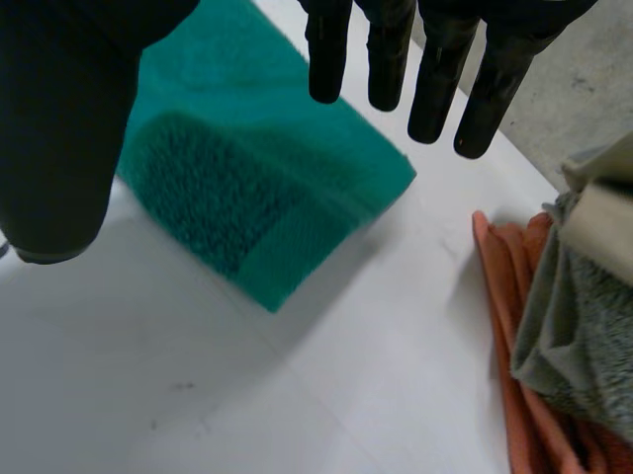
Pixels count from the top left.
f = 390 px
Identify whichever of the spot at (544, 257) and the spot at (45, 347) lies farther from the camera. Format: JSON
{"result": "spot at (544, 257)"}
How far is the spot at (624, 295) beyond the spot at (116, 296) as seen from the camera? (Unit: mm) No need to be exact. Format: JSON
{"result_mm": 30}
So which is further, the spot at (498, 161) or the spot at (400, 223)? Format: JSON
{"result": "spot at (498, 161)"}
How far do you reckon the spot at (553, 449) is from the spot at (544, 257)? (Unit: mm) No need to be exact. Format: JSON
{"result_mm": 105}
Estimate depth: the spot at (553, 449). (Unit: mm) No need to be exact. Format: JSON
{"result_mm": 173}
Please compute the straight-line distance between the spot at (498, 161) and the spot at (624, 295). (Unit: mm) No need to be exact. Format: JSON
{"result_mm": 344}
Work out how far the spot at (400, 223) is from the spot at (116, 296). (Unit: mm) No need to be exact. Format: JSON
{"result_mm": 172}
